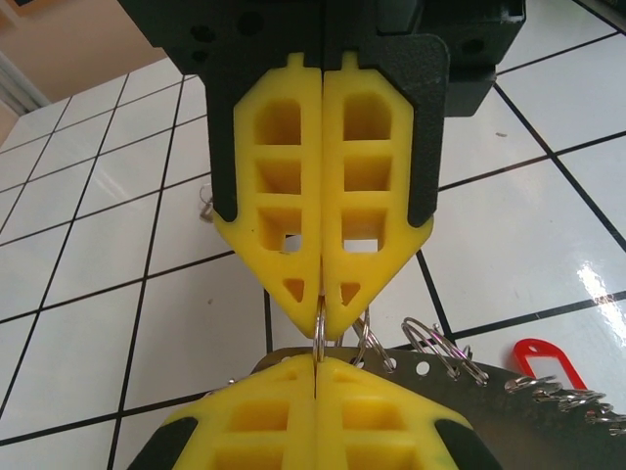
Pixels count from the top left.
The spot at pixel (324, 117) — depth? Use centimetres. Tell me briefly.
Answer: 8.5cm from the camera.
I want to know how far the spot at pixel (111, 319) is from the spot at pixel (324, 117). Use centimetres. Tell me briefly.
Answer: approx 26.4cm
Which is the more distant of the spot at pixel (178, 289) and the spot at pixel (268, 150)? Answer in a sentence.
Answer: The spot at pixel (178, 289) is deeper.
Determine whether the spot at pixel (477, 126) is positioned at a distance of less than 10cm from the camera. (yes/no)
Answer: No.
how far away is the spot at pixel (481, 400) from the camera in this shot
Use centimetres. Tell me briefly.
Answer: Roughly 10.7cm.
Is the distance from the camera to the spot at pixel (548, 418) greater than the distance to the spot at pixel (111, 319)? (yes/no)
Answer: No.
